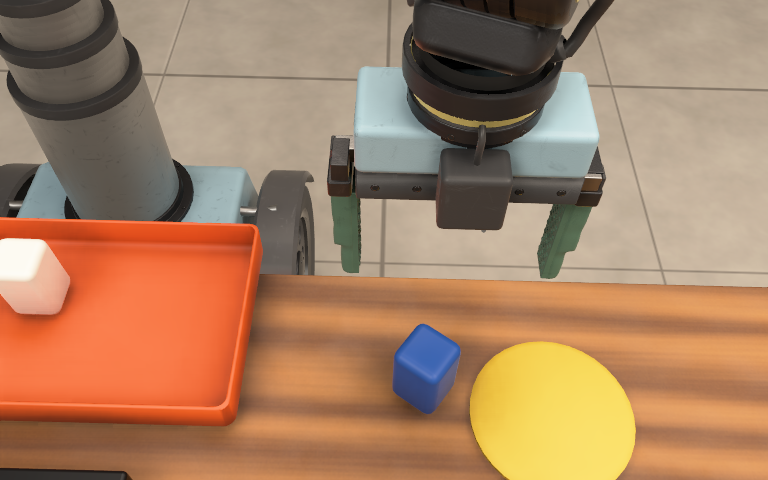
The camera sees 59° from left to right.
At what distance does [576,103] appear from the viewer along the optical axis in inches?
12.52

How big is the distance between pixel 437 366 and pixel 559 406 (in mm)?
98

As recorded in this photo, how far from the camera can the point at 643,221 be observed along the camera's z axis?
154.4 centimetres

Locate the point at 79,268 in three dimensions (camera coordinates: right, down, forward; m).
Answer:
(-0.233, 0.022, 0.521)

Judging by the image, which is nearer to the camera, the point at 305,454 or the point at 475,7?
the point at 475,7

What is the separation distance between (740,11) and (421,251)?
4.384 feet

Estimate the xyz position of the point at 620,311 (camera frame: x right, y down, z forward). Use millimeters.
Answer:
(177, 53, 509)

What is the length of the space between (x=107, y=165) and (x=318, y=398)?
590 millimetres

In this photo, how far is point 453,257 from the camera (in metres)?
1.476

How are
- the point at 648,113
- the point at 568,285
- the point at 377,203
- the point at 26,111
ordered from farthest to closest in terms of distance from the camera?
1. the point at 648,113
2. the point at 377,203
3. the point at 26,111
4. the point at 568,285

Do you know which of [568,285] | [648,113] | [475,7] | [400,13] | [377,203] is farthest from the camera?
[400,13]

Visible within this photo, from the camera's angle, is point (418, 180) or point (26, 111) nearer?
point (418, 180)

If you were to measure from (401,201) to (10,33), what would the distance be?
36.83 inches

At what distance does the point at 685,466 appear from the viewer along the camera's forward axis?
0.439m

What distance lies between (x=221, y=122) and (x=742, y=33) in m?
1.502

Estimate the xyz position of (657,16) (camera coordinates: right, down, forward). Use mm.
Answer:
(811, -662, 2020)

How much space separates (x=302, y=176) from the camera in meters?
1.161

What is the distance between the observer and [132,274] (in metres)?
0.519

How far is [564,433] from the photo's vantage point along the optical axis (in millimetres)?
445

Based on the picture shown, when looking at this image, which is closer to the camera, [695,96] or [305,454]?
[305,454]

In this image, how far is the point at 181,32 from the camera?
1.941m

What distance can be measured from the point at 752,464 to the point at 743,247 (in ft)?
3.955

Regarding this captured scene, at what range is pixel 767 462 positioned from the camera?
442 mm
